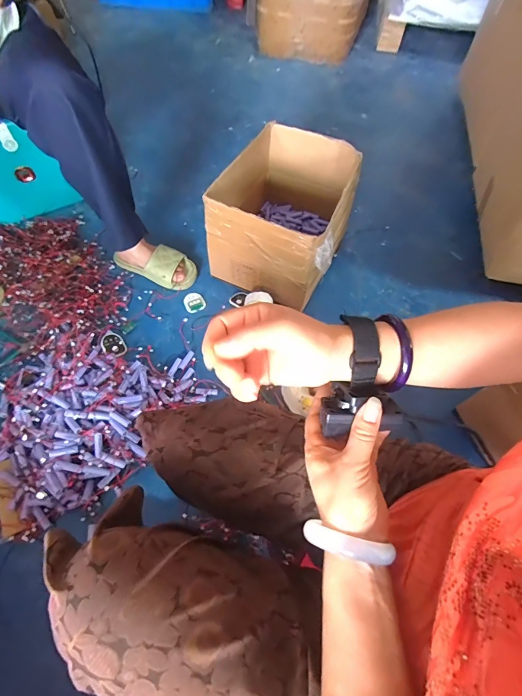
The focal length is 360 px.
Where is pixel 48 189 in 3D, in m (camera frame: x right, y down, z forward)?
(-0.605, -0.453, 1.018)

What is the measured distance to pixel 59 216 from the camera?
1079 mm

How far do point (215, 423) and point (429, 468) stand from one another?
10.00 inches

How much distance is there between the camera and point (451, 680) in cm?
18.6

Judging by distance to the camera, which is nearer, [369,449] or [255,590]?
[369,449]

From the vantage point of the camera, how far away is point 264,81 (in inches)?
55.64

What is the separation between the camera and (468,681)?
0.599 ft

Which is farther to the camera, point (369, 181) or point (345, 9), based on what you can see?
point (345, 9)

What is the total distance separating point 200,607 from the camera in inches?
11.30

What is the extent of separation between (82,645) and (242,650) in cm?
11.9

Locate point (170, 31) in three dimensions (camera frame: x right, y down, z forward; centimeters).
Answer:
(-43.1, -151.4, 169.9)

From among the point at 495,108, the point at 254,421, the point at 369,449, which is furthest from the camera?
the point at 495,108

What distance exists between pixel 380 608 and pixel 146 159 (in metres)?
1.340

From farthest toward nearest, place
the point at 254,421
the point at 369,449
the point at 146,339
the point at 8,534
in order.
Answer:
1. the point at 146,339
2. the point at 8,534
3. the point at 254,421
4. the point at 369,449

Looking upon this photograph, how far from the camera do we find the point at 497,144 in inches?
40.17

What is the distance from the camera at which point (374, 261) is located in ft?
3.450

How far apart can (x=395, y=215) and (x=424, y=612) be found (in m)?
1.111

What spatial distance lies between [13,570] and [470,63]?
6.090 ft

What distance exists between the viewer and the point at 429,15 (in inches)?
61.27

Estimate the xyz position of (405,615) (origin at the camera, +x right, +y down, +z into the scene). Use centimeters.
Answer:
(11.3, 21.0, 27.8)

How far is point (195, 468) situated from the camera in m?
0.424

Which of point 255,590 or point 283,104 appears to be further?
point 283,104

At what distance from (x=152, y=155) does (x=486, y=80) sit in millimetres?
1076
